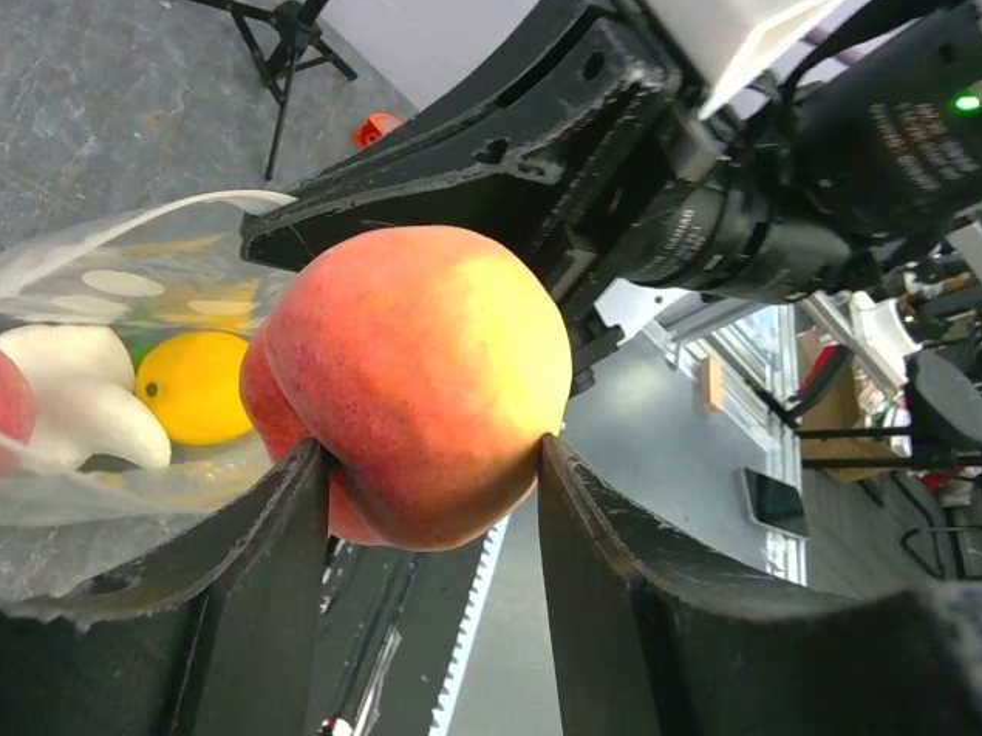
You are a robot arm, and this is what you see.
**How wide is the peach at column 410, row 357, so I know how far to open the claw?
A. 3.4cm
B. 8.5cm
C. 5.4cm
D. 13.5cm**
C

**Please report the distance between the lens and the peach at column 410, row 357.
A. 8.5cm
B. 12.5cm**
B

